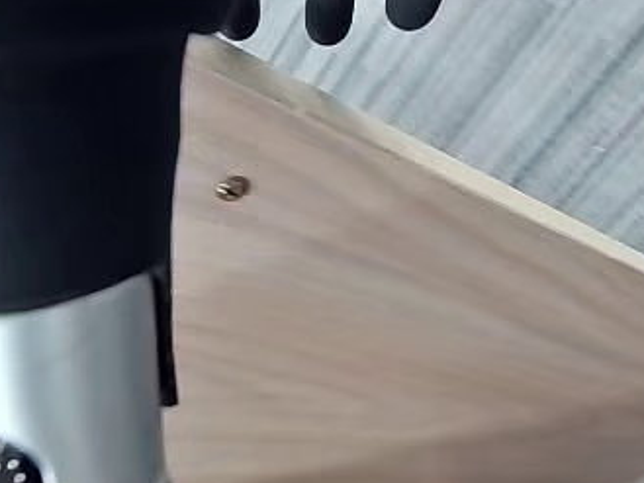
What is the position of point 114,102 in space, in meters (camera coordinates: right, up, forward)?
(-0.018, 0.012, 0.048)

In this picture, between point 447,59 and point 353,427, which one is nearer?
point 353,427

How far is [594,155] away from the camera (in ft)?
2.583

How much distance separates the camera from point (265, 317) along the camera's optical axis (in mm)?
199

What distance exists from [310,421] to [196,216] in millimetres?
158

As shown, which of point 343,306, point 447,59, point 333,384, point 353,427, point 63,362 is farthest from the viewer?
point 447,59

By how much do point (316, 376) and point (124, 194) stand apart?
7.90 inches

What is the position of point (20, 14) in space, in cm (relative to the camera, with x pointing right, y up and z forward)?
(-2.3, 1.7, 4.1)

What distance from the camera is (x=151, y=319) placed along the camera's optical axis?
0.203 feet

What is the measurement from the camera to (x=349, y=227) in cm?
16.9

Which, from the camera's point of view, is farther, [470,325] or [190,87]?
[470,325]

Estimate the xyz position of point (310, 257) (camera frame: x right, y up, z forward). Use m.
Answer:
(-0.004, -0.004, 0.177)

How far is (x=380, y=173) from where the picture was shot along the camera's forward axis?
0.155 metres

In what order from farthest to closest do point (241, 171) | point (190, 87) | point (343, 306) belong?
1. point (343, 306)
2. point (241, 171)
3. point (190, 87)

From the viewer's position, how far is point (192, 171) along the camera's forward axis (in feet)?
0.451

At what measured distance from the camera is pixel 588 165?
791mm

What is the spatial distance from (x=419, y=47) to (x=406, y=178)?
0.957 meters

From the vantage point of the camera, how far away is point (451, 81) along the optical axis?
3.206ft

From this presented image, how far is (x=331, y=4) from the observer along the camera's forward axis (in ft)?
0.618

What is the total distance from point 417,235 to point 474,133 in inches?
31.06

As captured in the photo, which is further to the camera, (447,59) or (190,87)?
(447,59)

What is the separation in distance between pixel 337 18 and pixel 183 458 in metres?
0.195

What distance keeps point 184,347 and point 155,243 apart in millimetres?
148
